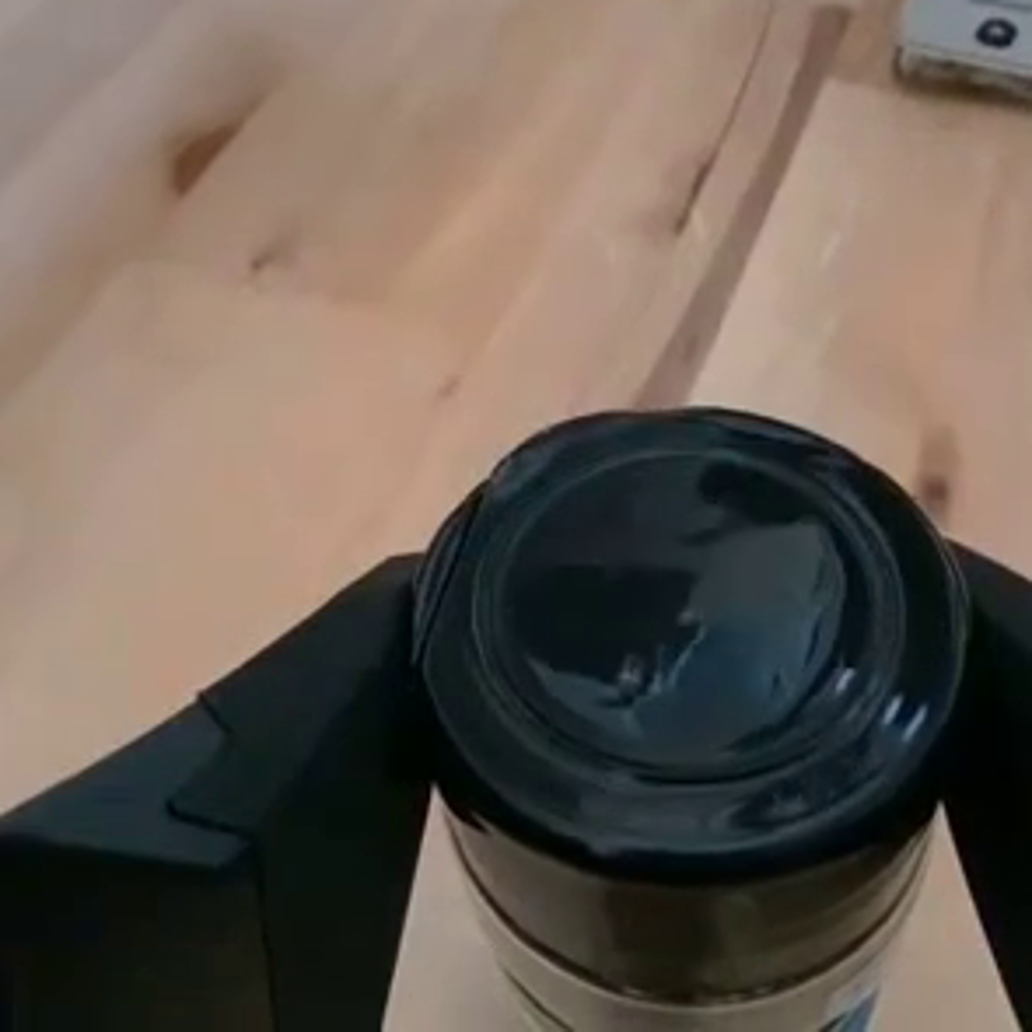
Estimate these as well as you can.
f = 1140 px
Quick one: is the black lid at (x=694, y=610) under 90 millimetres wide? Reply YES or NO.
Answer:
YES.
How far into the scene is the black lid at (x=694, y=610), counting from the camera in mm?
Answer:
87
